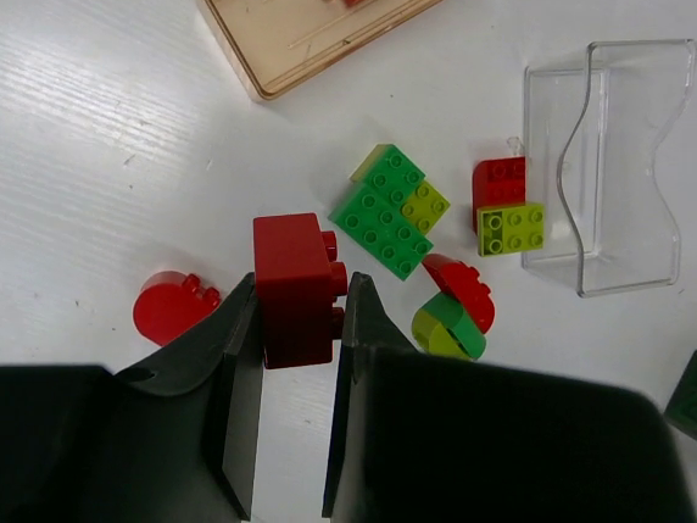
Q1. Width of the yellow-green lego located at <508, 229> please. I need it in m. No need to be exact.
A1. It measures about 0.03 m.

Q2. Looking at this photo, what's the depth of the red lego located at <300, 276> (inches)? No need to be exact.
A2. Depth: 5 in.

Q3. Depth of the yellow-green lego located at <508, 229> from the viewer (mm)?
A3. 323 mm, roughly.

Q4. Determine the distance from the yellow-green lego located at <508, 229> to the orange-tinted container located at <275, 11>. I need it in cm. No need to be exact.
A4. It's about 21 cm.

